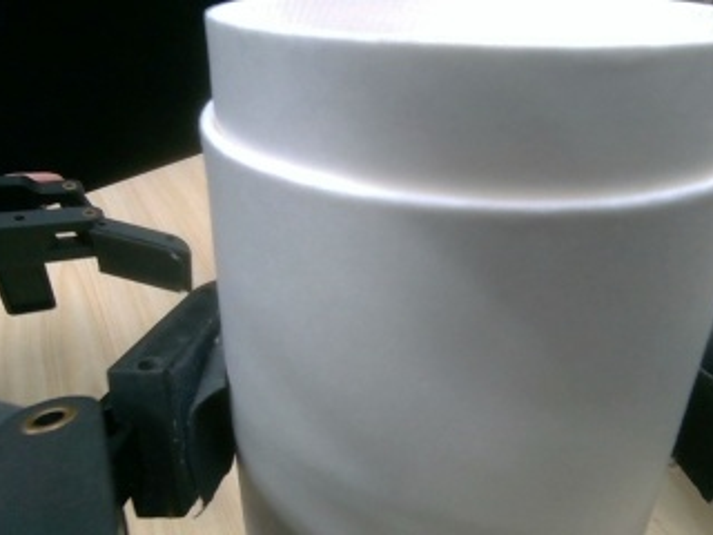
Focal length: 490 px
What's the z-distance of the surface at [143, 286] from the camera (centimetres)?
Depth: 33.0 centimetres.
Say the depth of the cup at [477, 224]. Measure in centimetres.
The depth is 3.9 centimetres.
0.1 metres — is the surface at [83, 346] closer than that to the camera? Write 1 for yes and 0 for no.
0
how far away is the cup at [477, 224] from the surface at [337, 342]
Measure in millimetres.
About 19 millimetres apart.
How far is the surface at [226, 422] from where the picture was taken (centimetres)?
It's 7.5 centimetres away.
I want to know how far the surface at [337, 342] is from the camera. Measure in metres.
About 0.049 metres from the camera.
